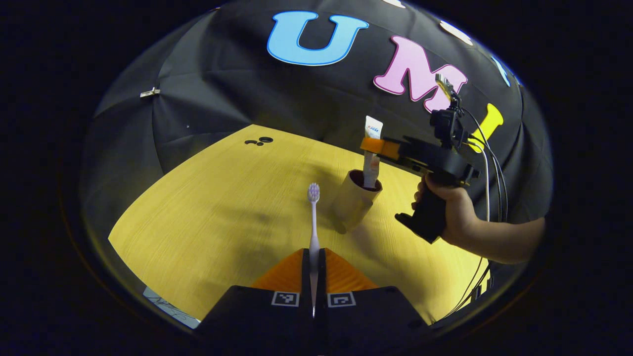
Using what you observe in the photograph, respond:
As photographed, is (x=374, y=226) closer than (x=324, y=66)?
Yes

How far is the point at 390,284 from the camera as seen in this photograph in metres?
0.208

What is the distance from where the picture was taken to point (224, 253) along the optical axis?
0.196 m

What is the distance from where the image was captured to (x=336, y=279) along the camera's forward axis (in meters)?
0.087

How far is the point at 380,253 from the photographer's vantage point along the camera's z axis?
0.885 feet

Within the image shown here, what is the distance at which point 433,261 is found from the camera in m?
0.262

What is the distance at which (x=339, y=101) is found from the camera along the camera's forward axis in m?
0.479

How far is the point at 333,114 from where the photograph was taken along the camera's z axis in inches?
20.67

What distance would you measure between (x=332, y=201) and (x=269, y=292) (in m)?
0.310

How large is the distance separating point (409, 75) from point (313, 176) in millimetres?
509

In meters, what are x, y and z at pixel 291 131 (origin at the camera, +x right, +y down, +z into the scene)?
(-0.096, -0.232, 0.608)

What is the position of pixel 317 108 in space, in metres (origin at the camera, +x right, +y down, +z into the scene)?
(0.007, -0.302, 0.515)

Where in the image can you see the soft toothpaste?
(371, 154)

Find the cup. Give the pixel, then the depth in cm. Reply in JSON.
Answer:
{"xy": [354, 202], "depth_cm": 27.8}

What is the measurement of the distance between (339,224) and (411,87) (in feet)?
1.786

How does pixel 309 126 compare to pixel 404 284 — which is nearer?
pixel 404 284

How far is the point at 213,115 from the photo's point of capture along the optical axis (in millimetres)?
506

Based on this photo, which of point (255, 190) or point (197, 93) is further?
point (197, 93)

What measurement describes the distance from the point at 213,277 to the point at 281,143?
20.11 inches
